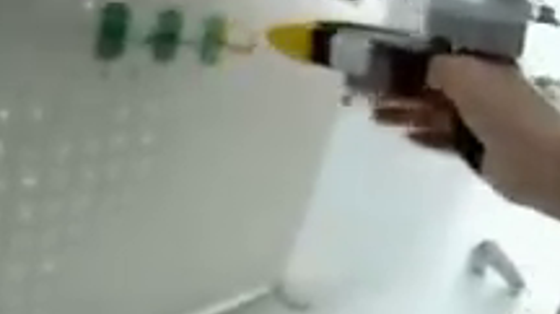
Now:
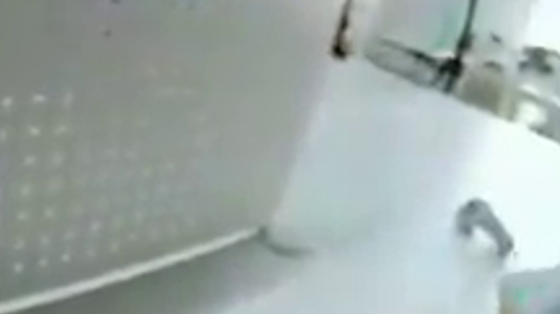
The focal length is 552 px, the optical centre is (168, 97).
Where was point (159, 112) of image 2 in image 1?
[175, 182]
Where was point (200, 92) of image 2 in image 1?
[215, 159]
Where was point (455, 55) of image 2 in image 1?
hidden
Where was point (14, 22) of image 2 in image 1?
[32, 103]
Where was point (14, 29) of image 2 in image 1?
[32, 111]
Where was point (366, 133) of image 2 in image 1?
[374, 180]
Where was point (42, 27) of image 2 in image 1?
[60, 107]
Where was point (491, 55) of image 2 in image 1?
hidden
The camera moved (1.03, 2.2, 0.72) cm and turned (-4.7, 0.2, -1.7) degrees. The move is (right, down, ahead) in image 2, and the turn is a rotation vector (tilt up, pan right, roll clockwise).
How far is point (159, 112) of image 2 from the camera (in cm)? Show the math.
In image 1: (175, 182)
Lens distortion: small
With the camera's turn undone = (175, 182) rotated by (4.7, -0.2, 1.7) degrees = (171, 136)
Disparity in y = 136 − 112 = 24 px
Pixels from centre = 136 − 97 = 39 px
Depth = (focal length × move down − pixels from centre × move ahead) ÷ disparity = (552 × 2.2 − 39 × 0.72) ÷ 24 = (1214.4 − 28.08) ÷ 24 = 1186.32 ÷ 24 = 49.4 cm
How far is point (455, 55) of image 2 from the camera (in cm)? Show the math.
In image 1: hidden, so can't triangulate
Depth ≈ 217.8 cm
